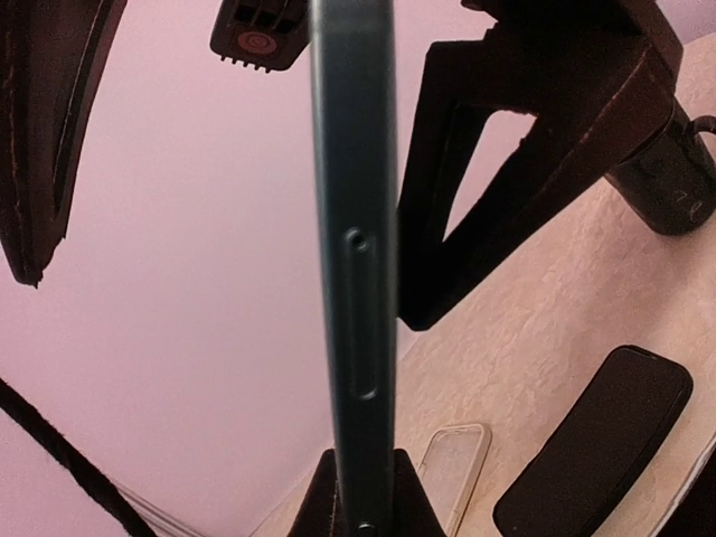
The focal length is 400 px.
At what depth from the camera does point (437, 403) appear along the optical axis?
417 mm

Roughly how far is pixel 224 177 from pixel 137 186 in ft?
0.491

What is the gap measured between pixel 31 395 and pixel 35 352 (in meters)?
0.096

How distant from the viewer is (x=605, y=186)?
0.378 meters

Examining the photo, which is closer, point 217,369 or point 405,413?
point 405,413

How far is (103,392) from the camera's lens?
0.578 metres

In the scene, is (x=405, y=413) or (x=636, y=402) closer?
(x=636, y=402)

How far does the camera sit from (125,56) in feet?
1.725

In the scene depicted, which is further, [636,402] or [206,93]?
[206,93]

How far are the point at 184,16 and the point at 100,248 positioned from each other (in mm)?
418

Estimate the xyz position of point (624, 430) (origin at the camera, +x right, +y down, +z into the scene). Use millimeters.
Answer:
(157, 95, 184)

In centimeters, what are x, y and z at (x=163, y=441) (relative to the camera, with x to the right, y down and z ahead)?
(-34.8, 30.7, 60.0)

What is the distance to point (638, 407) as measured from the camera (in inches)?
7.27

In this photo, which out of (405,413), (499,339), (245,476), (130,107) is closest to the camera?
(499,339)

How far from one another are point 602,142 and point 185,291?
2.009ft

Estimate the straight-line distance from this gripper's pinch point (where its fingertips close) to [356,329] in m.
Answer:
0.060

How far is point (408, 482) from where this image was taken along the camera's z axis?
2.93 inches

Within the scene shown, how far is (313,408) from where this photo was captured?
24.53 inches

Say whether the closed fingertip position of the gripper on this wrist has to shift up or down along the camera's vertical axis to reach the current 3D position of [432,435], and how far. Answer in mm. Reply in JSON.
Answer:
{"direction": "down", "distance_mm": 123}

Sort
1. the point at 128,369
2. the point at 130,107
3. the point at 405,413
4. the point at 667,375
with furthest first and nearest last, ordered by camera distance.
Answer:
the point at 128,369, the point at 130,107, the point at 405,413, the point at 667,375

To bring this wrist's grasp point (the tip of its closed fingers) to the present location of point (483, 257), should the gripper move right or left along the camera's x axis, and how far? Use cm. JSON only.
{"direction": "right", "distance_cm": 2.4}

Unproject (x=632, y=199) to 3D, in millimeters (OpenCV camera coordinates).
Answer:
(208, -53, 248)

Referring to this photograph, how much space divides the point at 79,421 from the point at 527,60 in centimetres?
82.4

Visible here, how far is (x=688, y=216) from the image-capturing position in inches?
8.66

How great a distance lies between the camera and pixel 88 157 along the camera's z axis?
0.537 metres

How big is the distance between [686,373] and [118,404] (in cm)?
76.5

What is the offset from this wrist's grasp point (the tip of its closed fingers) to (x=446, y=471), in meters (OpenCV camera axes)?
(0.078, 0.131, 0.224)
